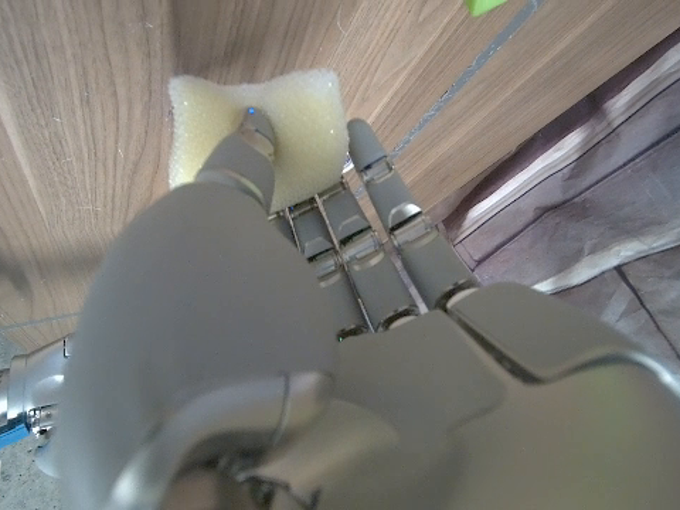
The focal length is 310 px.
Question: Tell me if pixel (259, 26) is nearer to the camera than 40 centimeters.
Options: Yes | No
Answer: Yes

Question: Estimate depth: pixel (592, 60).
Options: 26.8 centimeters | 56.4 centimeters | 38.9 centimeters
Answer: 38.9 centimeters

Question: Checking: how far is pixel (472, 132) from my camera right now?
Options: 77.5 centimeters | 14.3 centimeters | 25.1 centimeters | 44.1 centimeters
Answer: 44.1 centimeters

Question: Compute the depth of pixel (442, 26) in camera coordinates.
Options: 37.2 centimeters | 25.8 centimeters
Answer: 25.8 centimeters

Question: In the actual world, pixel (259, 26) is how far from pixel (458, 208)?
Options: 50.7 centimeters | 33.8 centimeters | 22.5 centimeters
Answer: 50.7 centimeters

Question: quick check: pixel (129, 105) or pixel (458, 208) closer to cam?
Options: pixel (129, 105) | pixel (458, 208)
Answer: pixel (129, 105)

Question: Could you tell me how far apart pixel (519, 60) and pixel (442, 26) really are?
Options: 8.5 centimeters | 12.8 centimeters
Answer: 12.8 centimeters

